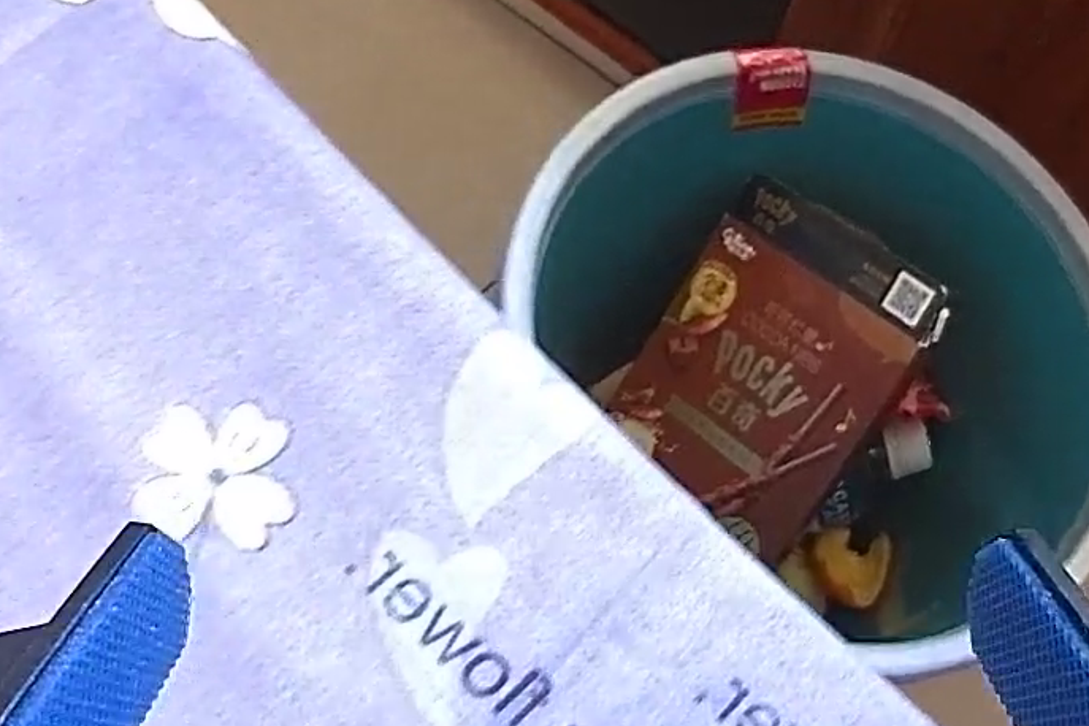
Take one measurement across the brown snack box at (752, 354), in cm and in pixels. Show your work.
Real size ≈ 10.0 cm
Edges: (673, 303), (871, 431)
Size in the image = √((871 − 673)² + (431 − 303)²) = 236 px
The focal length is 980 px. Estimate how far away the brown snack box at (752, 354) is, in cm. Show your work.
Distance = focal length × real size ÷ size in the image = 980 × 10.0 ÷ 236 = 41.5 cm
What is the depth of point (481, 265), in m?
0.807
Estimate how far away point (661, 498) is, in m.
0.222
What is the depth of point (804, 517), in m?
0.380
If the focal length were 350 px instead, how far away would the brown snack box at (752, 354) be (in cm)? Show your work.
Distance = focal length × real size ÷ size in the image = 350 × 10.0 ÷ 236 = 14.8 cm
